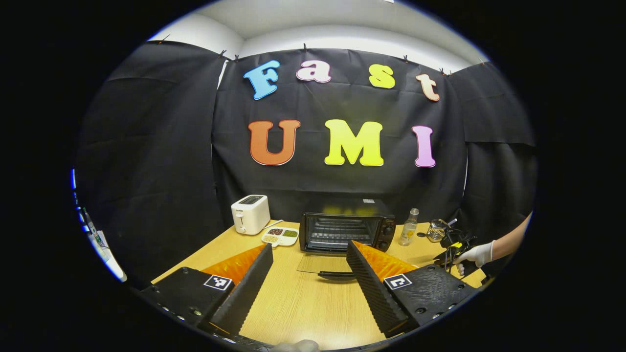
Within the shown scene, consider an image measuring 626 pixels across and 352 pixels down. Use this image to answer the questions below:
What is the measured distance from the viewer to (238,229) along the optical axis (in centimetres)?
58.9

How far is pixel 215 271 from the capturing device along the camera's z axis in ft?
0.252

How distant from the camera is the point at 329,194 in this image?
2.674ft

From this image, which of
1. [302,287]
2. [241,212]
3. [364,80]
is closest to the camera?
[302,287]

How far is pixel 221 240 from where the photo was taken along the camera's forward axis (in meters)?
0.524

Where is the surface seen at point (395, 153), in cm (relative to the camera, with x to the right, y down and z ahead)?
(46.1, -16.3, 76.2)

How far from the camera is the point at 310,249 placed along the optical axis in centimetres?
50.3

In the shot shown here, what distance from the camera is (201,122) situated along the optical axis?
0.626 meters

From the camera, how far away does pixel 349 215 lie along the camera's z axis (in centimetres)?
46.2

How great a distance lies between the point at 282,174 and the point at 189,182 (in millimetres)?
508

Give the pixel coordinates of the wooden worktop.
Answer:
(302, 308)

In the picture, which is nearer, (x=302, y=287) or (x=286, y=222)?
(x=302, y=287)

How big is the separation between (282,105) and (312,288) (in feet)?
3.124

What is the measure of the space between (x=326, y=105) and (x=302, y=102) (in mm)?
136

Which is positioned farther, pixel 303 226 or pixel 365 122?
pixel 365 122

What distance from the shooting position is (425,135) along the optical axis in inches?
28.19

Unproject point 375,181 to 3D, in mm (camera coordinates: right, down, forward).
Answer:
(340, 11, 785)

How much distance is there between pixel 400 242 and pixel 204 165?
1027 millimetres
